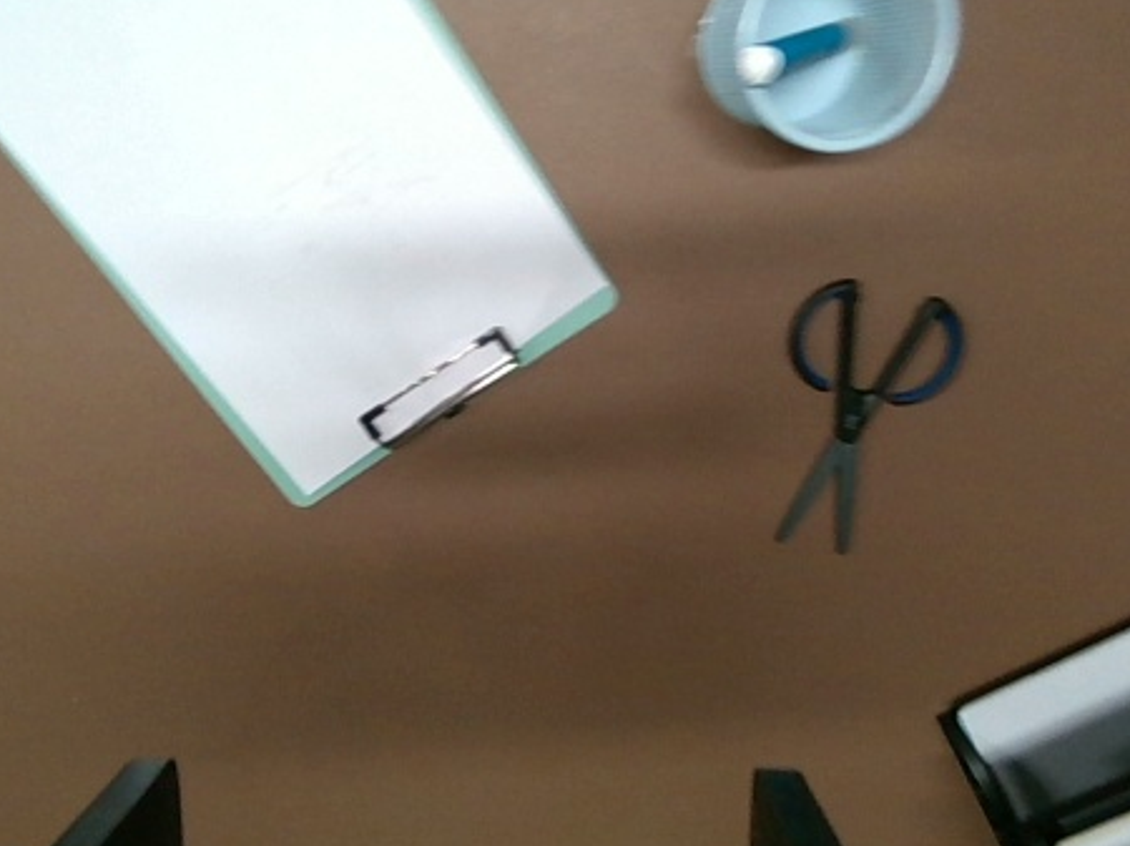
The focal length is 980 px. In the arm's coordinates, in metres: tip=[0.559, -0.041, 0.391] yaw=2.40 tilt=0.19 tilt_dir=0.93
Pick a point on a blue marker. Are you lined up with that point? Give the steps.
Blue marker: at (764, 64)
Where the gripper would land: (497, 337)
Gap right in the picture ≈ 0.116 m
Gap up in the picture ≈ 0.133 m
Picture right, in the arm's axes = (cos(yaw), sin(yaw)) = (cos(2.40), sin(2.40)) = (-0.737, 0.675)
Picture up, in the arm's axes = (-sin(yaw), cos(yaw)) = (-0.675, -0.737)
Move = gap right × picture right + gap up × picture up = 0.116 × (-0.737, 0.675) + 0.133 × (-0.675, -0.737) = (-0.175, -0.020) m
New position = tip + move = (0.559, -0.041) + (-0.175, -0.020) = (0.384, -0.061) m
Length of the move = √((-0.175)² + (-0.020)²) = 0.176 m
Lined up (within 0.02 m)? 0.176 ≥ 0.02, so no
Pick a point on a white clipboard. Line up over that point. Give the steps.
White clipboard: at (212, 64)
Where the gripper would land: (497, 337)
Gap right in the picture ≈ -0.140 m
Gap up in the picture ≈ 0.143 m
Picture right, in the arm's axes = (cos(yaw), sin(yaw)) = (cos(2.40), sin(2.40)) = (-0.737, 0.675)
Picture up, in the arm's axes = (-sin(yaw), cos(yaw)) = (-0.675, -0.737)
Move = gap right × picture right + gap up × picture up = -0.140 × (-0.737, 0.675) + 0.143 × (-0.675, -0.737) = (0.007, -0.200) m
New position = tip + move = (0.559, -0.041) + (0.007, -0.200) = (0.566, -0.241) m
Length of the move = √(0.007² + (-0.200)²) = 0.200 m
Lined up to begin with (within 0.02 m)? 0.200 ≥ 0.02, so no
